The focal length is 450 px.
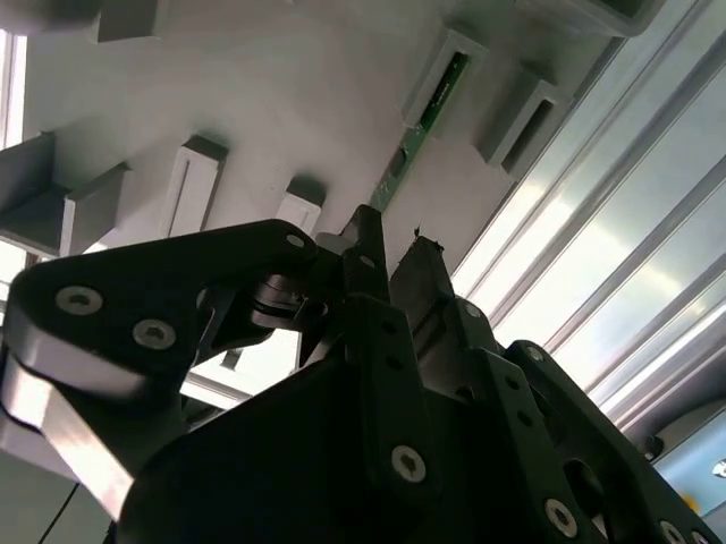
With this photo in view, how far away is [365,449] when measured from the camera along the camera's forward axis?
0.213ft

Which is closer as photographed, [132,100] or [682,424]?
[132,100]

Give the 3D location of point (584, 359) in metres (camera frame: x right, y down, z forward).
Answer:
(0.130, 0.053, 0.260)

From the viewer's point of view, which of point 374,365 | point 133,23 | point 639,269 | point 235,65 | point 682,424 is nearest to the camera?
point 374,365

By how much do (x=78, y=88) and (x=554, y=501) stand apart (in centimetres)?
22.0

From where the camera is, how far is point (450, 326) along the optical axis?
0.385 ft

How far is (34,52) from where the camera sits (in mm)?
180

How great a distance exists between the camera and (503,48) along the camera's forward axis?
0.563 feet

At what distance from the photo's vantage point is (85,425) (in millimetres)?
64

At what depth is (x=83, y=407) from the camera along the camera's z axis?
0.217 feet

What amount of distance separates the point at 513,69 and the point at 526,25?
16 mm

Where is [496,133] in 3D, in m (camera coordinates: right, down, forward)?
(0.053, -0.054, 0.177)

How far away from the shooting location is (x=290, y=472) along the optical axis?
0.211 feet

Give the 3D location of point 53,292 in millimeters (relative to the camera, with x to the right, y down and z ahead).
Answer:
(-48, 4, 70)

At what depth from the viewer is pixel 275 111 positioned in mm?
187

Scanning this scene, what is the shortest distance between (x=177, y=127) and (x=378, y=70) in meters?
0.089

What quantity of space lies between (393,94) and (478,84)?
3.4 centimetres

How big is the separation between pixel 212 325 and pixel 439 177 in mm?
136

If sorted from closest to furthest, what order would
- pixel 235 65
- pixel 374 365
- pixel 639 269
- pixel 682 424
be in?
pixel 374 365 < pixel 235 65 < pixel 639 269 < pixel 682 424

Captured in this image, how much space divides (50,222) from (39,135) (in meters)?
0.038

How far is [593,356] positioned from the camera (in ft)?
0.850

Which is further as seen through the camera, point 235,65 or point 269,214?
point 269,214
